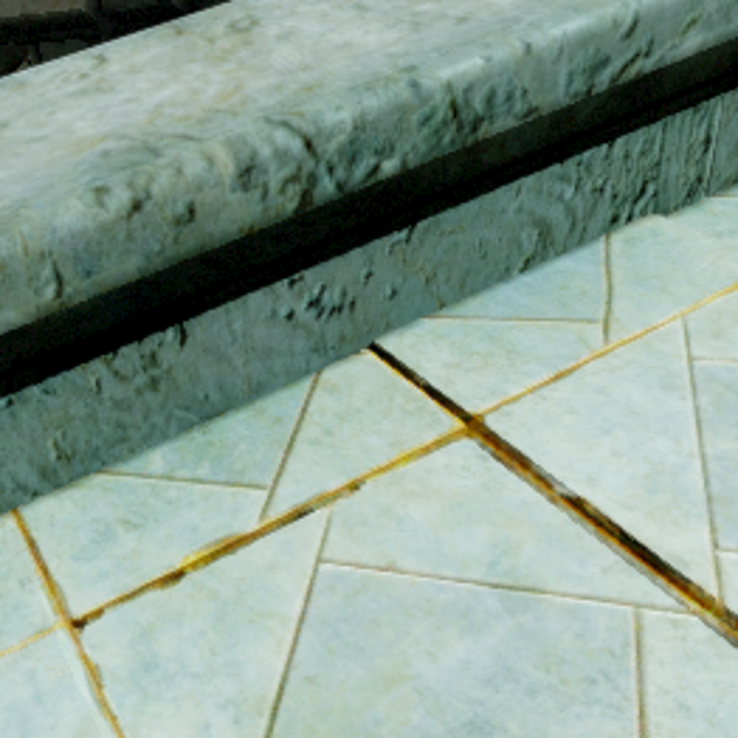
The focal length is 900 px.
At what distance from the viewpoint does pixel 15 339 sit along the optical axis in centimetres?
144

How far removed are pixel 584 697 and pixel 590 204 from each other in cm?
122

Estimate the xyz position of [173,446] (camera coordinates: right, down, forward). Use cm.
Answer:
(-40, 16, 176)

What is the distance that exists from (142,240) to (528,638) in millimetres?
853

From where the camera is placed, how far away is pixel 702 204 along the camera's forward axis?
2.38m

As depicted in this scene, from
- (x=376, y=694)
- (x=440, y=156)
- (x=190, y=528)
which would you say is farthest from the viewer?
(x=440, y=156)

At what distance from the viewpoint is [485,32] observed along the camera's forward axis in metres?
1.76

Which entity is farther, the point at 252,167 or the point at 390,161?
the point at 390,161

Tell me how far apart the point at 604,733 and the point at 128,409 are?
986mm

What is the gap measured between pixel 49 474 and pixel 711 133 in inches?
66.6

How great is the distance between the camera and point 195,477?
1682 mm

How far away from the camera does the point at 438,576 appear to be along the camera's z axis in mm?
1471

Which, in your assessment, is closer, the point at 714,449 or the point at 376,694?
the point at 376,694

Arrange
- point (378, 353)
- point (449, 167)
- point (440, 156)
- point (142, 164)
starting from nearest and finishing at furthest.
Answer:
1. point (142, 164)
2. point (440, 156)
3. point (449, 167)
4. point (378, 353)

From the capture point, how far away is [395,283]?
1944 mm

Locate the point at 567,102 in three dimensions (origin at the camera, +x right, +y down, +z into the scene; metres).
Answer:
(0.36, -0.50, 1.83)

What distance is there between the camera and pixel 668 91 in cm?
209

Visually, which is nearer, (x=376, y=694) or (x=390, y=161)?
(x=376, y=694)

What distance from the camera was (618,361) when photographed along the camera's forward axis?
1852mm

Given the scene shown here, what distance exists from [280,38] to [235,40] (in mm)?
101

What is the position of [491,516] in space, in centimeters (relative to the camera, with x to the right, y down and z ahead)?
(20, 25, 157)

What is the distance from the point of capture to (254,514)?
1.59 meters

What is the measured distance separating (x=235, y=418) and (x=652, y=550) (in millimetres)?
807
